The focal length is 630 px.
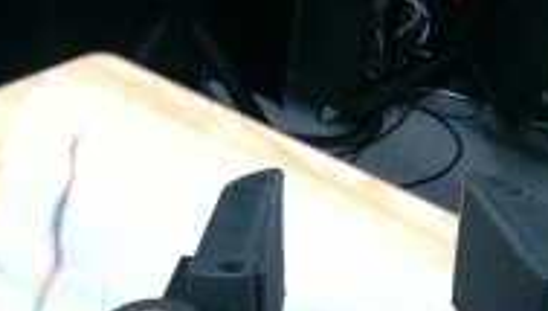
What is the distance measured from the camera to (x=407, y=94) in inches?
77.34

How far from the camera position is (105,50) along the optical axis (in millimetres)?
1531

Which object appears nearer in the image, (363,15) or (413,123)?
(363,15)

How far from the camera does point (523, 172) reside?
5.480ft

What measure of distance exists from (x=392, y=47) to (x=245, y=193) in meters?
1.80

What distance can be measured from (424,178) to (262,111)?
51.1cm

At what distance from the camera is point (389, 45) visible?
1.80 meters

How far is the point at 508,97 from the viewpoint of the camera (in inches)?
64.84

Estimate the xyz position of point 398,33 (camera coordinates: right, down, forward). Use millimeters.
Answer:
(363, -349, 1823)

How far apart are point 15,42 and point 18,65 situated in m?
0.05

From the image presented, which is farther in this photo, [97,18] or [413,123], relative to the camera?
[413,123]

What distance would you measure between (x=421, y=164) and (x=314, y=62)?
0.40 metres

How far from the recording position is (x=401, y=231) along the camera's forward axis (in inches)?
18.51

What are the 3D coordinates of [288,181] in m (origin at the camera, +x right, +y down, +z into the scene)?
(0.013, 0.022, 0.513)

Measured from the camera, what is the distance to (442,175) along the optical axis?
1637 millimetres

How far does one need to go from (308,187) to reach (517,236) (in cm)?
42.4

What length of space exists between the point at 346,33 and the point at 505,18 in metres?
0.47

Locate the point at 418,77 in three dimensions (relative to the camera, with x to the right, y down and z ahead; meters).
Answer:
(0.450, -0.239, 1.935)

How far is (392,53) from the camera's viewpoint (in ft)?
6.04

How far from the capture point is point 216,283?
0.07 metres
